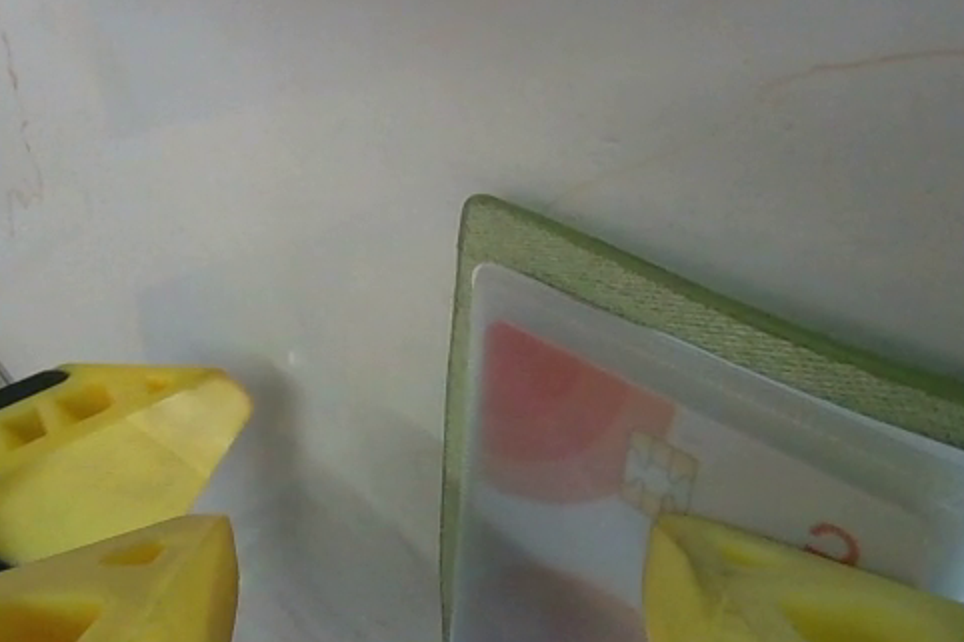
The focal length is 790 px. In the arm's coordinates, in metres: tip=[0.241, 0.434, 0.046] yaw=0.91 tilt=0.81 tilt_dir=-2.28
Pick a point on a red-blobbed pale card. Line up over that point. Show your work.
Red-blobbed pale card: pixel (553, 393)
Going straight down, the gripper lands at: (555, 472)
Gap right in the picture: about -0.002 m
Gap up in the picture: about 0.011 m
Picture right, in the arm's axes = (cos(yaw), sin(yaw)) = (cos(0.91), sin(0.91)) = (0.614, 0.790)
Picture up, in the arm's axes = (-sin(yaw), cos(yaw)) = (-0.790, 0.614)
Move = gap right * picture right + gap up * picture up = -0.002 * (0.614, 0.790) + 0.011 * (-0.790, 0.614) = (-0.010, 0.005) m
Goal = tip + move = (0.241, 0.434) + (-0.010, 0.005) = (0.231, 0.439) m
Length of the move = sqrt((-0.010)^2 + 0.005^2) = 0.011 m
Lined up to begin with (within 0.02 m)? 0.011 < 0.02, so yes
